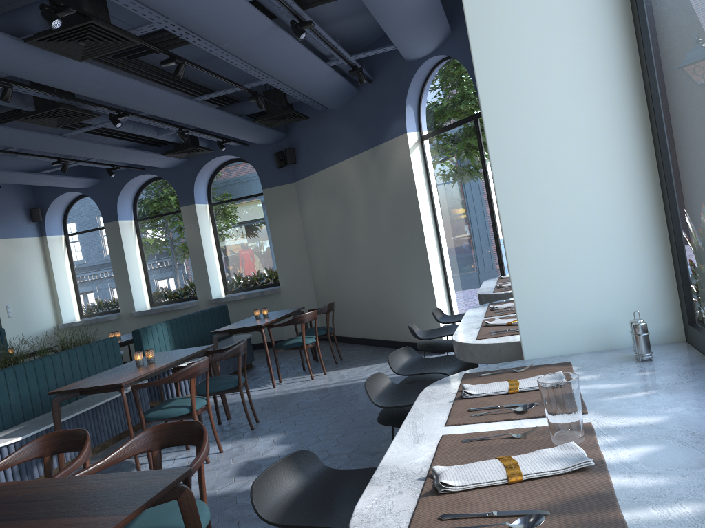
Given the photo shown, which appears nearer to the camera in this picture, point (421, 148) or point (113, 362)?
point (113, 362)

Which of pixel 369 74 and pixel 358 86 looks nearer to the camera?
pixel 369 74

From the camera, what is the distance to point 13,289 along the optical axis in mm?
10743

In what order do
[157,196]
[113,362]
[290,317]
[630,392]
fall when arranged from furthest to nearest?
[157,196], [290,317], [113,362], [630,392]

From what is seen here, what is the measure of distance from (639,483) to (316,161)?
8657 millimetres

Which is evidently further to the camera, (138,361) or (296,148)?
(296,148)

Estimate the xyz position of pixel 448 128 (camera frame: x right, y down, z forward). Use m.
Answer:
(1.08, -1.53, 6.88)

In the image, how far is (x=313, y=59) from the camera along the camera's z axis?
6.32m

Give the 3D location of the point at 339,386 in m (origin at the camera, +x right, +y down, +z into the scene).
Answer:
(-0.14, 1.32, 6.56)

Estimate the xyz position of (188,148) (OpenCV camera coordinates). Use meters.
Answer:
(-2.58, -1.82, 9.63)

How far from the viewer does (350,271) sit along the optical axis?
9.03 m

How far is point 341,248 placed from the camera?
30.0 ft

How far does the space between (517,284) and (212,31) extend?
396cm

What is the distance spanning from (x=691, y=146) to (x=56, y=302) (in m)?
12.0

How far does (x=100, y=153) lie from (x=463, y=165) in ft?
17.0

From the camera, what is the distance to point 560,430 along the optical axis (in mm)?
1181

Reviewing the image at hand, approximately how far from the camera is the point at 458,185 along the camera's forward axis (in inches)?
273

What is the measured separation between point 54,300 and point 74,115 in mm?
6008

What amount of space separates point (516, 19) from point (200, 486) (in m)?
2.31

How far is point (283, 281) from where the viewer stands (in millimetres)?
10337

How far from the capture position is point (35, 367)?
5.55 metres

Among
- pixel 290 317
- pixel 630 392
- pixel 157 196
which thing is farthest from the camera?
pixel 157 196

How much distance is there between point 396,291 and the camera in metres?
8.03
